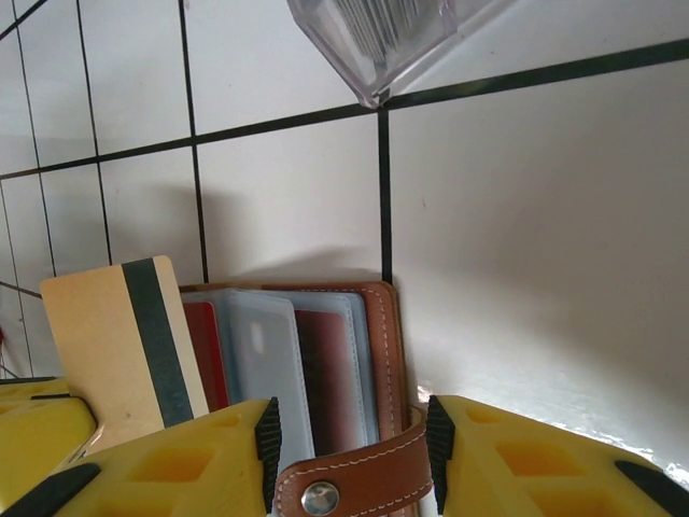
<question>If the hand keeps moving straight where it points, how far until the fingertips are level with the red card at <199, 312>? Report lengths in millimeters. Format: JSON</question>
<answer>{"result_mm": 83}</answer>
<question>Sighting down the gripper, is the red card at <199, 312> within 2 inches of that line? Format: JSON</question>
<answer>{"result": false}</answer>
